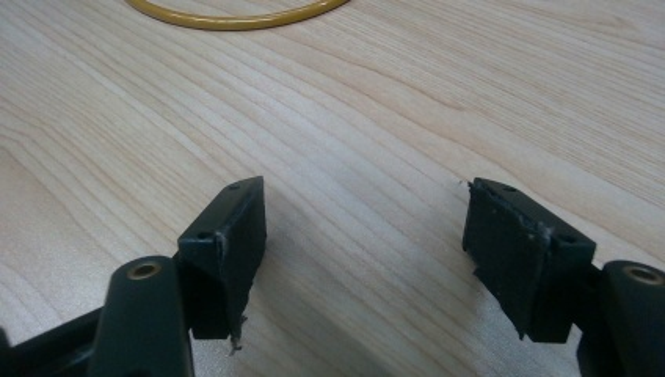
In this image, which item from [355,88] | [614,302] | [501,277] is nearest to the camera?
[614,302]

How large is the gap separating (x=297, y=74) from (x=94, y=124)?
10.5 centimetres

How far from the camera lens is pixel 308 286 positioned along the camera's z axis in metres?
0.131

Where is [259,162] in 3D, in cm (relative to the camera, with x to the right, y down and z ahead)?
(-3.3, -1.2, 15.7)

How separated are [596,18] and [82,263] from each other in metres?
0.293

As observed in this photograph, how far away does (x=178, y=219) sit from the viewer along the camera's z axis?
0.480ft

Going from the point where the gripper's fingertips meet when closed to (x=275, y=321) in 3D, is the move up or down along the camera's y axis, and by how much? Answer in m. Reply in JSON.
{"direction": "down", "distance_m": 0.040}

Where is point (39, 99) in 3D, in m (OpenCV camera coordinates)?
(-0.155, -0.048, 0.179)

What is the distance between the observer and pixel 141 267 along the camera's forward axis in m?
0.070

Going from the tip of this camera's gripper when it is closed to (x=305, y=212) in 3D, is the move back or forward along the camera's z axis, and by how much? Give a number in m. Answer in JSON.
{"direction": "forward", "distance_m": 0.032}

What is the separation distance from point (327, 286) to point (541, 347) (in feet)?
0.257

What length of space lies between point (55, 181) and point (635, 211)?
0.255 meters

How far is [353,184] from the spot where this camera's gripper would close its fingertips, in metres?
0.039

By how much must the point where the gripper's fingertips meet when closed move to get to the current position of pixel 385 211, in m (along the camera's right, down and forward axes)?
(0.014, 0.001, 0.031)

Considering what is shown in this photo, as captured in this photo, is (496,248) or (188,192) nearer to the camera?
(496,248)

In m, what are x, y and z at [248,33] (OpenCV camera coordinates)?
(-0.048, -0.090, 0.197)

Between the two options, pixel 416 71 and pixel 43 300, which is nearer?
pixel 43 300

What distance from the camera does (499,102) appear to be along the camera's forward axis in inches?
6.63

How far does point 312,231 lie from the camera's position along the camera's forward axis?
0.141 meters

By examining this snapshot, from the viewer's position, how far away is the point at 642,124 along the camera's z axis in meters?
0.160

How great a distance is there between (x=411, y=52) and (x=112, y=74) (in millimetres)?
165

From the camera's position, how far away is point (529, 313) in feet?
0.250

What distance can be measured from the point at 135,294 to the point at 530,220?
8.4 centimetres

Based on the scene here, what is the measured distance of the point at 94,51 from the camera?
195 mm

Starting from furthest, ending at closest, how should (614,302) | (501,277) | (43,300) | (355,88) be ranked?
1. (355,88)
2. (43,300)
3. (501,277)
4. (614,302)

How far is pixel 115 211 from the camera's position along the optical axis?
0.149 m

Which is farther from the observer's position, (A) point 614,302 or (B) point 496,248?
(B) point 496,248
